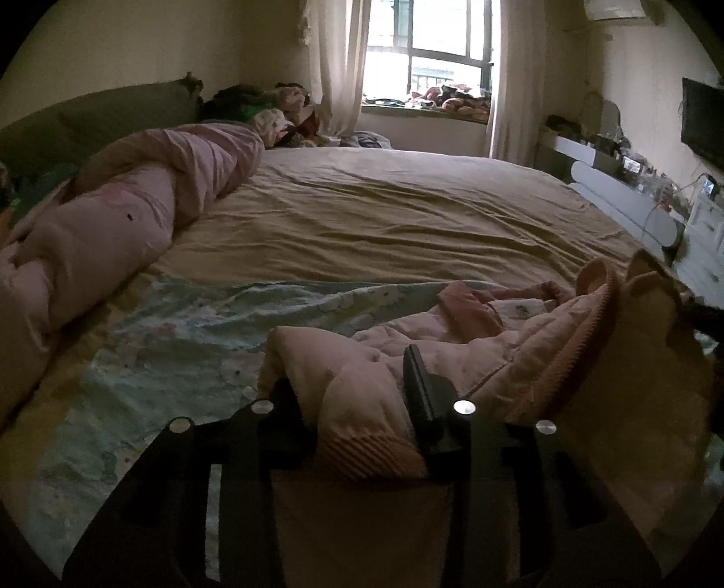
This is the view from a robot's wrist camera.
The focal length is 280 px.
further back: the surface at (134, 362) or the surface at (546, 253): surface at (546, 253)
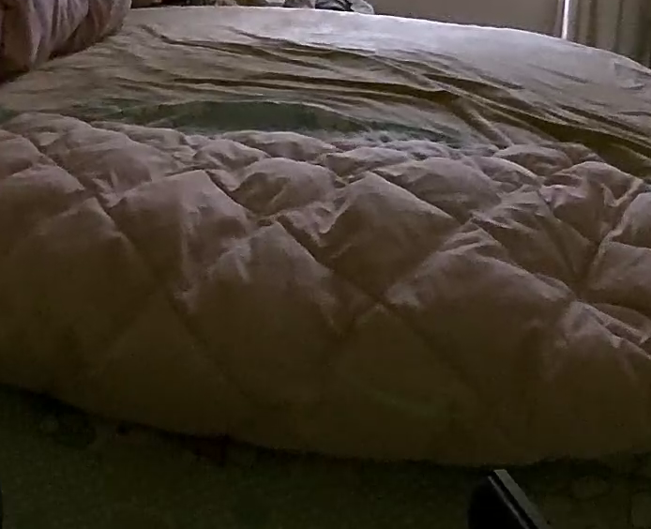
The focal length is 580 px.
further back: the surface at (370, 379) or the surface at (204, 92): surface at (204, 92)
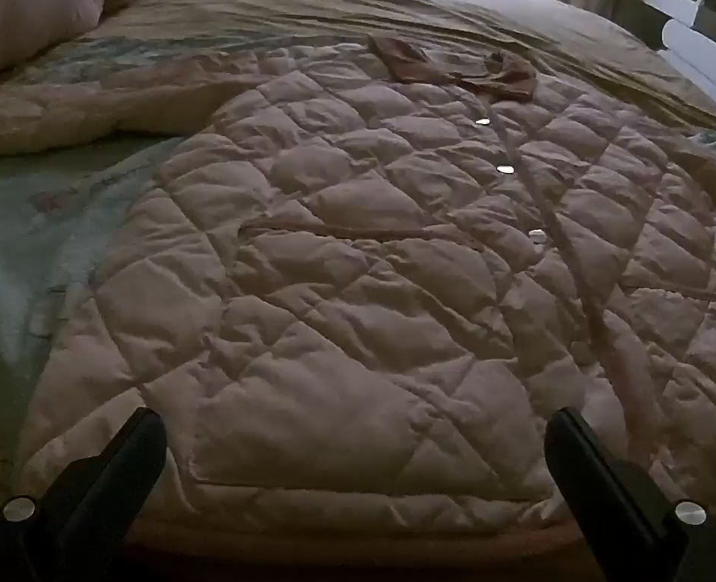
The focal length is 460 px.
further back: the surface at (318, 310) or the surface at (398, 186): surface at (398, 186)
